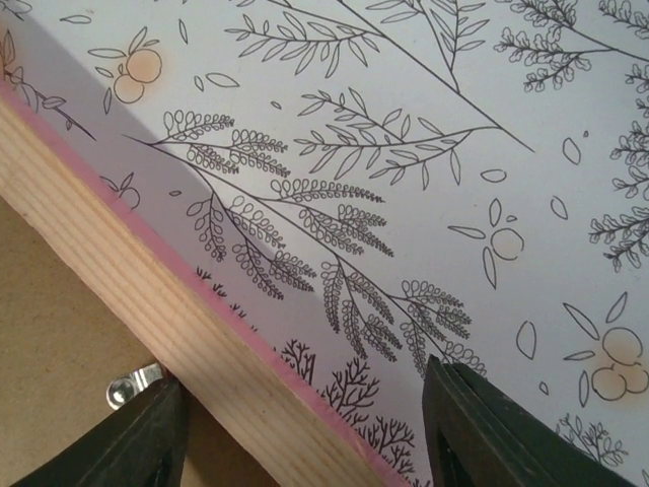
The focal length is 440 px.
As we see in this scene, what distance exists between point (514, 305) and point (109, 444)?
94 millimetres

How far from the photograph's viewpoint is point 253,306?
0.359 ft

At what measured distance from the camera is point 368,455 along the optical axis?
104mm

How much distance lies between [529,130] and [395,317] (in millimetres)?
59

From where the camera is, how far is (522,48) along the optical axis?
118mm

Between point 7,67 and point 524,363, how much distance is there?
15.8cm

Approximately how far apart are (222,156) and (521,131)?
7.8cm

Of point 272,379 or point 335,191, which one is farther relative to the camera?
point 335,191

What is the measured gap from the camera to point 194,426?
3.93 inches

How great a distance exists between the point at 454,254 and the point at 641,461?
0.065 metres

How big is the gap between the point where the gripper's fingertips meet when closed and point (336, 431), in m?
0.010

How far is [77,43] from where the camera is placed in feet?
0.378

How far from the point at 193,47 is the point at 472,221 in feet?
0.286

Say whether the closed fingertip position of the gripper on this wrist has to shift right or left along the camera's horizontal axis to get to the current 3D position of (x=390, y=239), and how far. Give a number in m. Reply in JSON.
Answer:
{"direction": "right", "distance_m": 0.021}

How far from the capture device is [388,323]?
0.110m

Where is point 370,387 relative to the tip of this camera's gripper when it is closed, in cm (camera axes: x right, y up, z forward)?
(1.6, -0.1, 1.3)

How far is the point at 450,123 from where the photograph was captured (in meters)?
0.115

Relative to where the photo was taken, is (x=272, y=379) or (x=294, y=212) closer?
(x=272, y=379)

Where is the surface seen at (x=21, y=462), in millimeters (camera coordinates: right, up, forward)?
(-71, -51, 96)

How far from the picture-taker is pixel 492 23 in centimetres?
11.8

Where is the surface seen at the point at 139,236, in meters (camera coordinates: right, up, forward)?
(-0.040, 0.001, 0.092)

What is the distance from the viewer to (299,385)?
0.345 ft

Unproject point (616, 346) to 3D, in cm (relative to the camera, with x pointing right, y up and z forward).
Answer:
(7.1, -2.5, 11.0)

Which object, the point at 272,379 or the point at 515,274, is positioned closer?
the point at 272,379

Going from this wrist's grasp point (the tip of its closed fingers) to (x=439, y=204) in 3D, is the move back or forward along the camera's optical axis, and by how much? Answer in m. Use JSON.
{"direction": "forward", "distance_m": 0.018}
